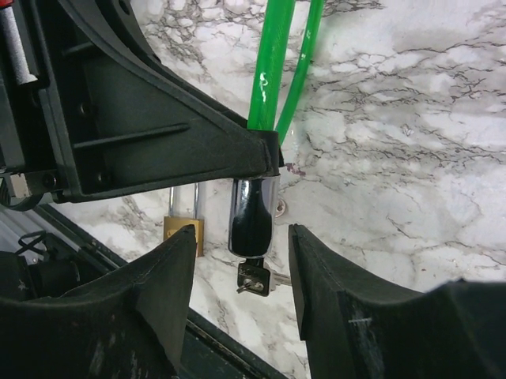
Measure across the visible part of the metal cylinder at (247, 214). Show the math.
Physical size ≈ 2.0 cm
Edge pixels: (230, 213), (274, 217)
Size in pixels = √((274 - 230)² + (217 - 213)²) = 44 px
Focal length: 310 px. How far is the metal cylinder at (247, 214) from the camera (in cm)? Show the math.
Distance from the camera = focal length × physical size / size in pixels = 310 × 2.0 / 44 = 14.1 cm
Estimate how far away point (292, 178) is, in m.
0.323
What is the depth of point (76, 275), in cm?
47.6
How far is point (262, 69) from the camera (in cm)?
12.9
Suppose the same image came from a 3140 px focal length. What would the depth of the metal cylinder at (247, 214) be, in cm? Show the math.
Distance from the camera = focal length × physical size / size in pixels = 3140 × 2.0 / 44 = 142.7 cm
